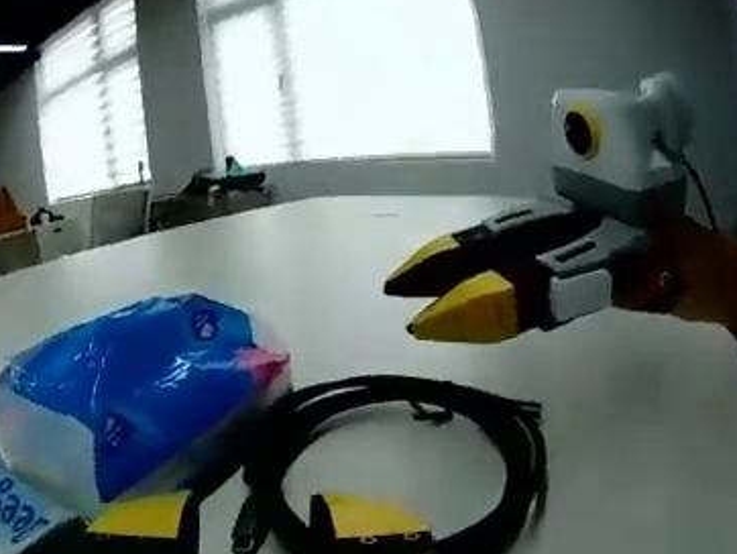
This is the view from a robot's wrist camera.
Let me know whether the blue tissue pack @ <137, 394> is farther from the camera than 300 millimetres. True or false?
false
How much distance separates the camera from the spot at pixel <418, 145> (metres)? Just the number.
2.21
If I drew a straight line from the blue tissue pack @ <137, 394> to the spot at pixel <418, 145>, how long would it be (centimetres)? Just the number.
221
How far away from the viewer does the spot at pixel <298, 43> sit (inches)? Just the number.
89
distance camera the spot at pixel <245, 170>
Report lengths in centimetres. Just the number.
235
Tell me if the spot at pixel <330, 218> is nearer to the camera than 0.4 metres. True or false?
false
